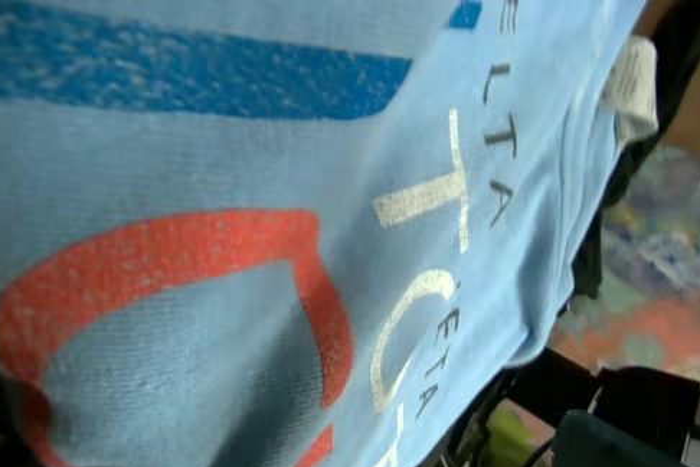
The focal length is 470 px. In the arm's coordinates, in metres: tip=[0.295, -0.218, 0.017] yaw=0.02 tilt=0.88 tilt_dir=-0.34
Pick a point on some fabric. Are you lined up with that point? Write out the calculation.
Fabric: pixel (252, 195)
Spot straight below the gripper: (281, 383)
Offset right in the image ~ 0.005 m (measured parallel to the ground, though from here the point appears left of the landing spot)
Offset up in the image ~ 0.043 m
Image right, in the arm's axes = (cos(yaw), sin(yaw)) = (cos(0.02), sin(0.02)) = (1.000, 0.020)
Image up, in the arm's axes = (-sin(yaw), cos(yaw)) = (-0.020, 1.000)
Move = offset right * image right + offset up * image up = 0.005 * (1.000, 0.020) + 0.043 * (-0.020, 1.000) = (0.004, 0.043) m
New position = tip + move = (0.295, -0.218) + (0.004, 0.043) = (0.299, -0.175) m
Length of the move = sqrt(0.004**2 + 0.043**2) = 0.043 m
Lined up (within 0.02 m)? 0.043 >= 0.02, so no
